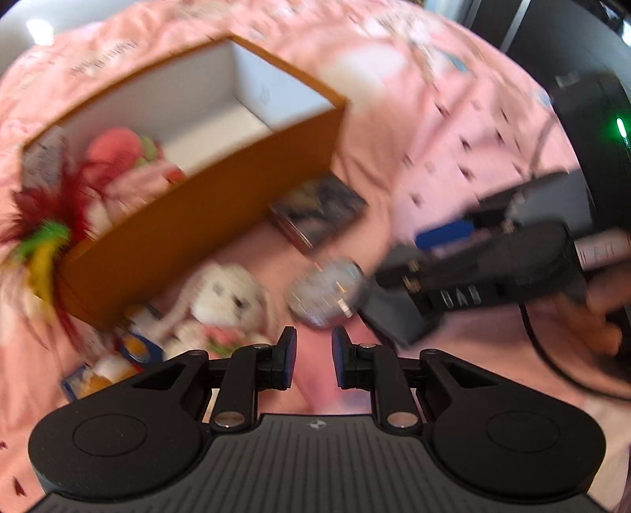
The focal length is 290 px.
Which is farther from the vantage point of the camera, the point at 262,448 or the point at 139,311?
the point at 139,311

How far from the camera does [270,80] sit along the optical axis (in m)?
0.29

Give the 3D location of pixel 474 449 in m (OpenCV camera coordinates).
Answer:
(0.032, 0.038, 0.045)

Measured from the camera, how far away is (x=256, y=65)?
0.963ft

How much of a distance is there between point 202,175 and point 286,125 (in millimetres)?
74

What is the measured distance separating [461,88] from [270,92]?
0.23 m

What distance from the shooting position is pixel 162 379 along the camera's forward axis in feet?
0.25

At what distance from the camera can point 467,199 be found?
229 millimetres

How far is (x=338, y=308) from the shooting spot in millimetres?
231

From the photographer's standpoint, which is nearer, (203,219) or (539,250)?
(539,250)

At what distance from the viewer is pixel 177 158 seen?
1.065 feet

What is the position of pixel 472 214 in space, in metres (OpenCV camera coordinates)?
(0.114, -0.036, 0.192)

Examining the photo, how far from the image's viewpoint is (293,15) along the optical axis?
0.57 metres

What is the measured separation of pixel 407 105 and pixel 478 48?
0.51m

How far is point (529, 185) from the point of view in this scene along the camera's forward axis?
15.5cm

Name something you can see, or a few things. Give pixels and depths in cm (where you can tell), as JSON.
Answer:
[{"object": "blue card", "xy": [114, 367], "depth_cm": 16.6}, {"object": "pink printed bedsheet", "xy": [454, 130], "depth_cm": 26.5}, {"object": "printed paper tag", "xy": [41, 158]}, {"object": "pink-and-green round plush toy", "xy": [118, 146], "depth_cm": 25.5}, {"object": "green light", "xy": [620, 129]}, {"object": "grey-blue marbled flat book-shaped box", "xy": [319, 213], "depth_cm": 28.6}]

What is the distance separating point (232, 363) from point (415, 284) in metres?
0.10

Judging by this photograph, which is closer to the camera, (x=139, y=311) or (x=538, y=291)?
(x=538, y=291)
